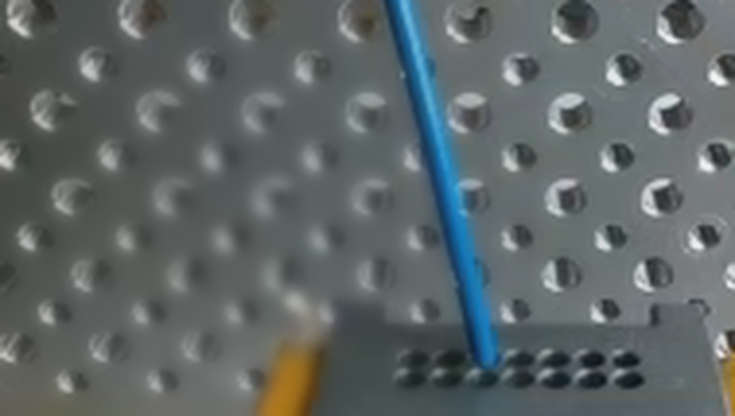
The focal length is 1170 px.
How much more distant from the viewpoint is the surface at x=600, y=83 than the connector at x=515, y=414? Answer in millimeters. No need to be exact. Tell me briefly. 109 mm farther.
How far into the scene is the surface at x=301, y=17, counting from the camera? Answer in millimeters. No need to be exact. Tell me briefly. Approximately 222 mm.
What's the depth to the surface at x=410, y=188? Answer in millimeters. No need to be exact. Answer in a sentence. The camera is 242 mm from the surface at x=410, y=188.
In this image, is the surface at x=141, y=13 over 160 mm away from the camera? Yep
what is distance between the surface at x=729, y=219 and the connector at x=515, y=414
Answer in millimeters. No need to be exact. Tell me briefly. ~140 mm
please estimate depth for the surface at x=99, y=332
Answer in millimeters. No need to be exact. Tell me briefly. About 269 mm.
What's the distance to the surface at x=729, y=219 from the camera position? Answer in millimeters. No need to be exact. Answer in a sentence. Its depth is about 240 mm.
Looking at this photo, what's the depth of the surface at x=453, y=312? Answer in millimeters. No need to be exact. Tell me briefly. Roughly 259 mm from the viewpoint.
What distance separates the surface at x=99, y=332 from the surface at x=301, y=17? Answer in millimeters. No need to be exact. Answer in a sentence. I'd say 92 mm.
